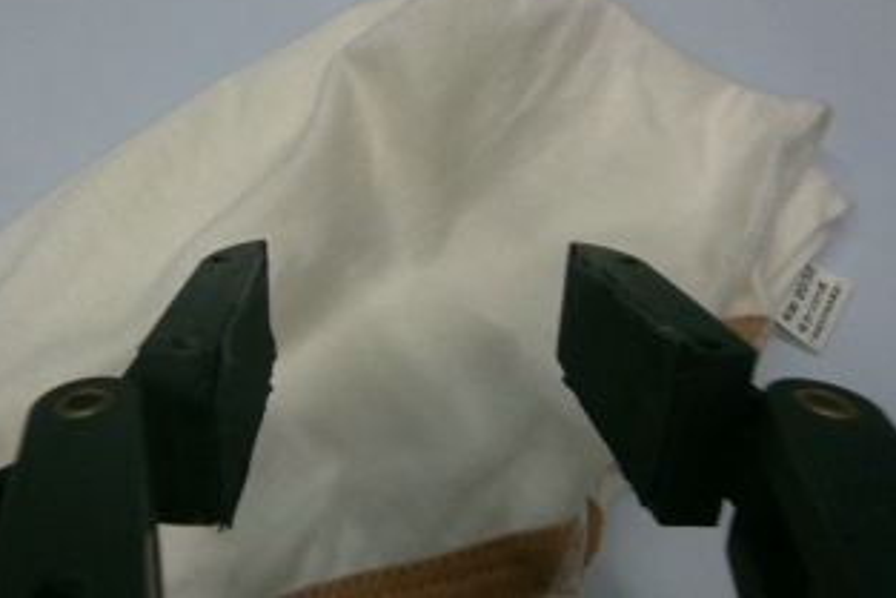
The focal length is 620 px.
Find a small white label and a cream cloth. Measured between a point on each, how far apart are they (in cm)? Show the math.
Small white label: pixel (817, 301), depth ≈ 13.9 cm
Cream cloth: pixel (445, 227), depth ≈ 15.3 cm
Offset across the image ≈ 8.4 cm
Depth offset = 15.3 − 13.9 = 1.4 cm
Total distance = √(offset across the image² + depth offset²) = √(8.4² + 1.4²) = 8.5 cm
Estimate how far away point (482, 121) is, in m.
0.156
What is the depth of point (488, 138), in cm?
15.8
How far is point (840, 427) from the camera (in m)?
0.062
